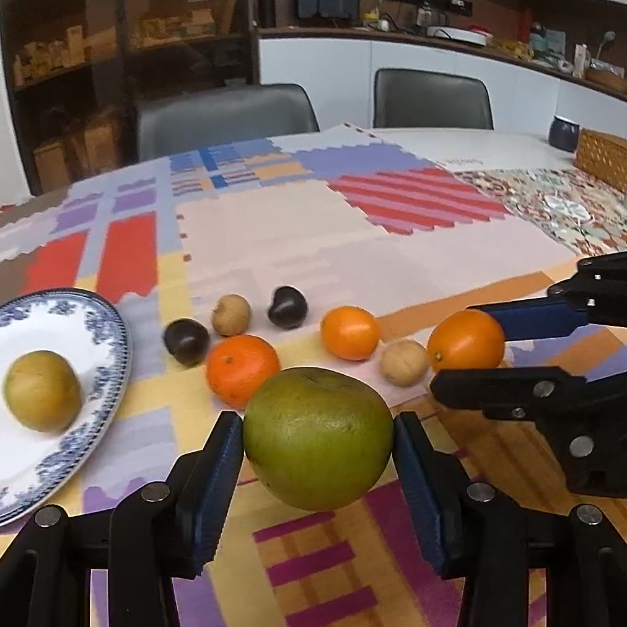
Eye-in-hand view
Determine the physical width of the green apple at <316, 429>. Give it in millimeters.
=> 46 millimeters
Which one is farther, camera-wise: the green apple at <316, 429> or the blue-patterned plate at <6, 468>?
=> The blue-patterned plate
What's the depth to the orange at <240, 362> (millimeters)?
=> 192 millimeters
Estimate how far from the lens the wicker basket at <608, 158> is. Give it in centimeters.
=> 56.9 centimeters
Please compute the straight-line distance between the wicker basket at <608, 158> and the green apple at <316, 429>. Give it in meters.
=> 0.855 meters
